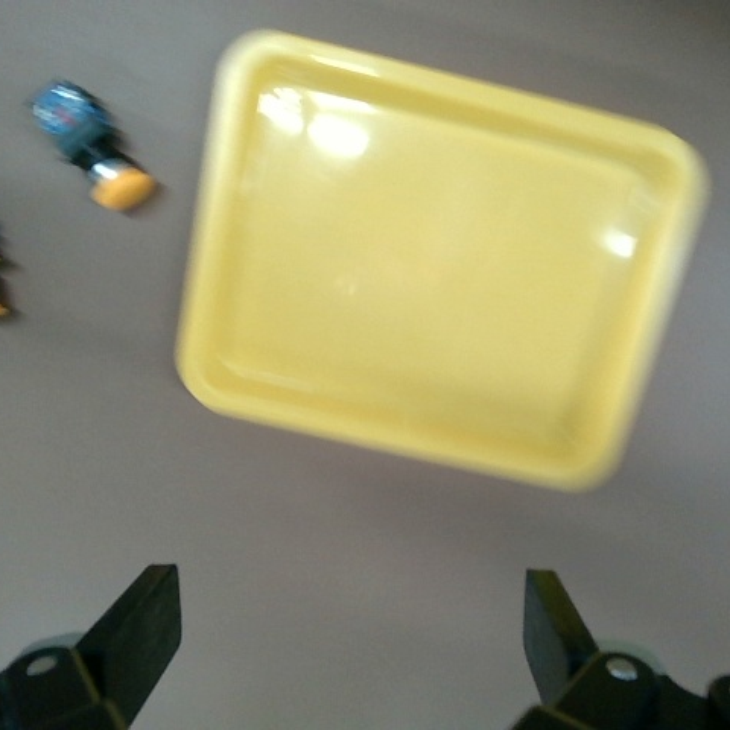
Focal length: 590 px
Compute the depth of the yellow tray in camera coordinates. In centimeters, please. Number only.
Answer: 43.4
Before I do anything, I need to know how wide the yellow tray is. In centimeters, please. Number only.
Answer: 35.0
